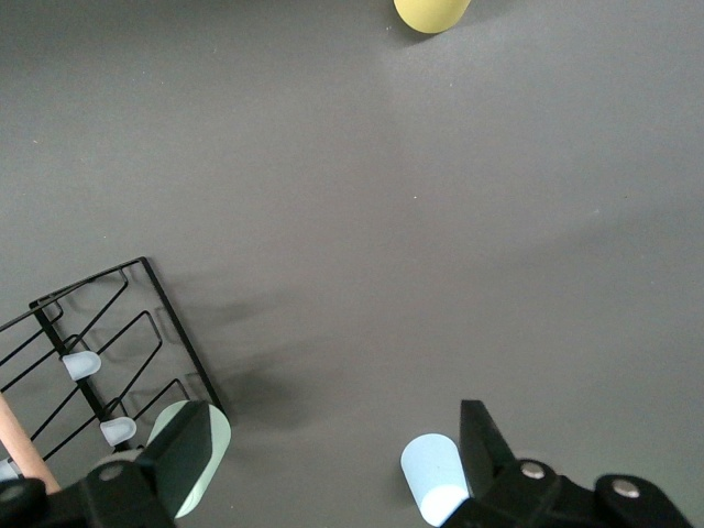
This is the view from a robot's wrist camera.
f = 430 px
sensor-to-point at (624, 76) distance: 454 millimetres
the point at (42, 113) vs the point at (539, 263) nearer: The point at (42, 113)
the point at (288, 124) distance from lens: 436 millimetres
